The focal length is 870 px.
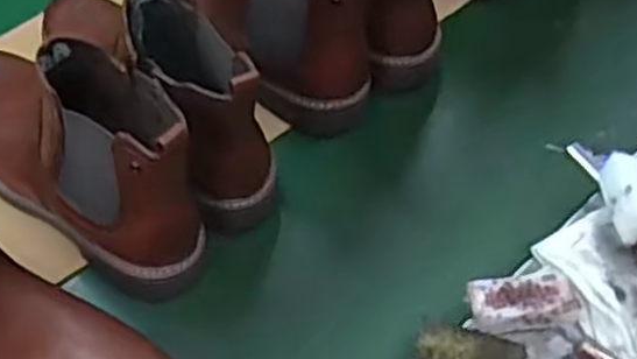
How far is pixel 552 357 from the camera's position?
59.4 centimetres

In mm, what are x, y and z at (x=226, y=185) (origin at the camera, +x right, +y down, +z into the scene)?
(-69, 5, 647)

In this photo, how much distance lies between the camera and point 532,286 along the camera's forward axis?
0.587 m

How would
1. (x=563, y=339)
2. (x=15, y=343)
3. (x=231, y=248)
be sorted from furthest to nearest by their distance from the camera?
1. (x=231, y=248)
2. (x=563, y=339)
3. (x=15, y=343)

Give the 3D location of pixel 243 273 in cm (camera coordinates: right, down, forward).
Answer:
(-5.7, 7.1, 66.0)

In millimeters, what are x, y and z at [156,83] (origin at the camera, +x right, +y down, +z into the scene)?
(-108, -64, 573)

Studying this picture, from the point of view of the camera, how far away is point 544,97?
79.6 centimetres

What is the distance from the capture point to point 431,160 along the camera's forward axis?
2.535 ft

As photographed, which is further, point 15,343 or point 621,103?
point 621,103

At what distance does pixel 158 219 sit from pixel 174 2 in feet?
0.503

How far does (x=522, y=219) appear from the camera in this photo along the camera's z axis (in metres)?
0.726

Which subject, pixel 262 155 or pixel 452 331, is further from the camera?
pixel 262 155

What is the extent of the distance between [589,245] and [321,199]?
8.79 inches

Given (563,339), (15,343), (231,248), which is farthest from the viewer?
(231,248)

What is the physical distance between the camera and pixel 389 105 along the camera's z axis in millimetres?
784

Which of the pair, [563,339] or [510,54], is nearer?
[563,339]

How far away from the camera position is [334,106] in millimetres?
713

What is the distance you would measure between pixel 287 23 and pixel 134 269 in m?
0.220

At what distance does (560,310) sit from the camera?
58.2 cm

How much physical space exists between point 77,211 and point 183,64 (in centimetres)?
13.3

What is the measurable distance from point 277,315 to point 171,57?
8.04 inches

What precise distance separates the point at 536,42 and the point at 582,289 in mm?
304

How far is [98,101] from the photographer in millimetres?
650
